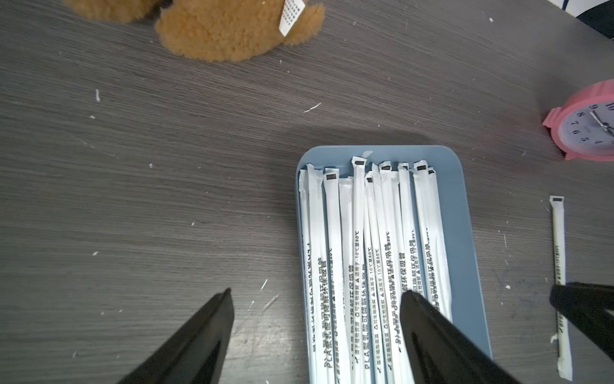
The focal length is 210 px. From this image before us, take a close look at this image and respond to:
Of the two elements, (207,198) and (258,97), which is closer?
(207,198)

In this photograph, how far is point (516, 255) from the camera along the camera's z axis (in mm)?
301

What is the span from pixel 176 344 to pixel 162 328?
140 millimetres

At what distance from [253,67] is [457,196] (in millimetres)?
257

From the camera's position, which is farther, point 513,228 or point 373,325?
point 513,228

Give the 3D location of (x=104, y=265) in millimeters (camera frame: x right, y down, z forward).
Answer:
(-159, 58, 165)

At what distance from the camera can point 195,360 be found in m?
0.07

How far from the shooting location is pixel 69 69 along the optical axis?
0.17 metres

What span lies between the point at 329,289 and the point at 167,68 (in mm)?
248

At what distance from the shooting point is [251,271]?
196 mm

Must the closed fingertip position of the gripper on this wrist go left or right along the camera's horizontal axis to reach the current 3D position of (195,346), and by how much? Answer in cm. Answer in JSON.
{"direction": "left", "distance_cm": 3.9}

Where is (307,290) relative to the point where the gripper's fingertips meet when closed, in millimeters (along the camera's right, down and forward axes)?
(-3, 40, 104)

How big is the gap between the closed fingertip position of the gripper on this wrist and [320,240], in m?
0.12

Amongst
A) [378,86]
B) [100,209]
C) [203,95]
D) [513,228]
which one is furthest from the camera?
[513,228]

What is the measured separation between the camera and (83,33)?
18.1 cm

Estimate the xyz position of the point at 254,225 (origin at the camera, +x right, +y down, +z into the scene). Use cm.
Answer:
(-5.3, 3.5, 20.3)

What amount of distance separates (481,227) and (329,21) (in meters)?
0.32

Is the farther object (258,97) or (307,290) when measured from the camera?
(258,97)

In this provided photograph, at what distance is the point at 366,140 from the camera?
0.25 meters

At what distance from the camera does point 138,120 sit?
185 mm

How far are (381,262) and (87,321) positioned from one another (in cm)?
24.8

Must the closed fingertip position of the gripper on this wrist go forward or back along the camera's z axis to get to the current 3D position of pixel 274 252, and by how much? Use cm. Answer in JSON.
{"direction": "forward", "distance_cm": 11.0}

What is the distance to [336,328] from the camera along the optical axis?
0.20 m

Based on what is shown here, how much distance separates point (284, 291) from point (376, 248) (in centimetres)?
10.1

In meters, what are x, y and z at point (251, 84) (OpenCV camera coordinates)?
(-0.060, -0.097, 0.220)

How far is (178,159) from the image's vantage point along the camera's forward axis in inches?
7.50

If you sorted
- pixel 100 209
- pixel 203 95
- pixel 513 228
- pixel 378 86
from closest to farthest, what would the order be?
pixel 100 209 < pixel 203 95 < pixel 378 86 < pixel 513 228
